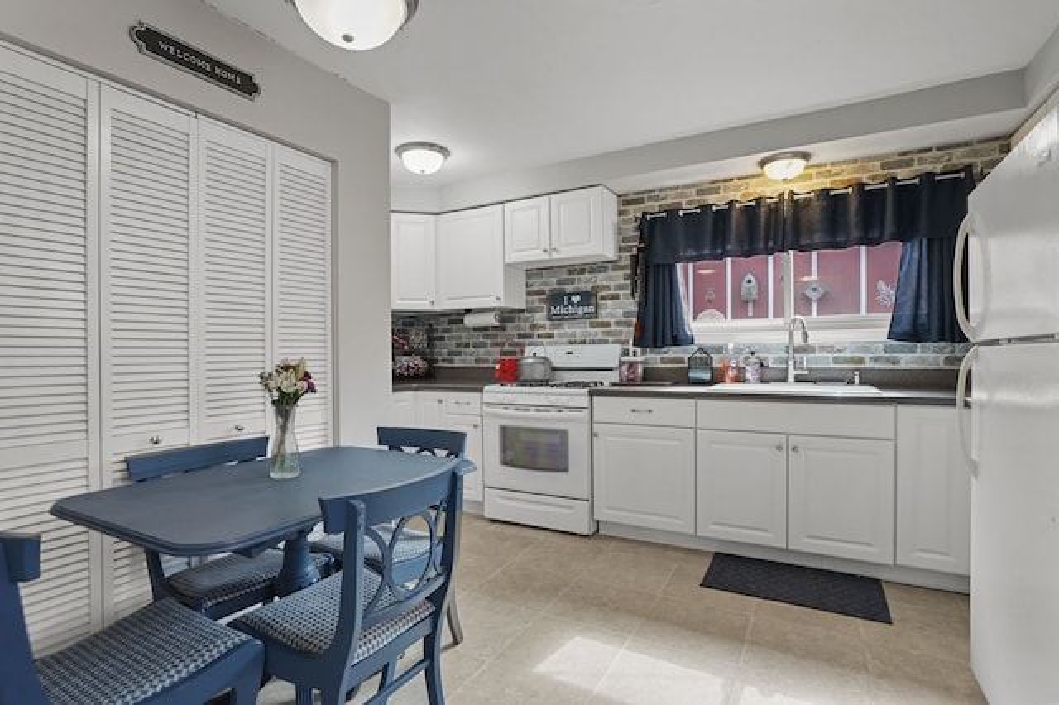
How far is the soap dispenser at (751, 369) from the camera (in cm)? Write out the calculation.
Edges: (752, 350), (752, 383)
Actual size ≈ 21.5 cm
Apparent size = 383 − 350 = 33 px
Focal length ≈ 530 px
Depth = focal length × actual size ÷ apparent size = 530 × 21.5 ÷ 33 = 345.3 cm
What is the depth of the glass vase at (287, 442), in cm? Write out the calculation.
Edges: (285, 405), (284, 479)
Actual size ≈ 24.3 cm
Apparent size = √((285 − 284)² + (479 − 405)²) = 74 px
Depth = focal length × actual size ÷ apparent size = 530 × 24.3 ÷ 74 = 174.0 cm
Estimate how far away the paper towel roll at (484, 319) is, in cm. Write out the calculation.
Edges: (462, 320), (500, 318)
Actual size ≈ 30.7 cm
Apparent size = √((500 − 462)² + (320 − 318)²) = 38 px
Depth = focal length × actual size ÷ apparent size = 530 × 30.7 ÷ 38 = 428.2 cm
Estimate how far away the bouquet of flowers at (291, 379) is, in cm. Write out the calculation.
Edges: (266, 395), (310, 371)
Actual size ≈ 16.2 cm
Apparent size = √((310 − 266)² + (395 − 371)²) = 50 px
Depth = focal length × actual size ÷ apparent size = 530 × 16.2 ÷ 50 = 171.7 cm
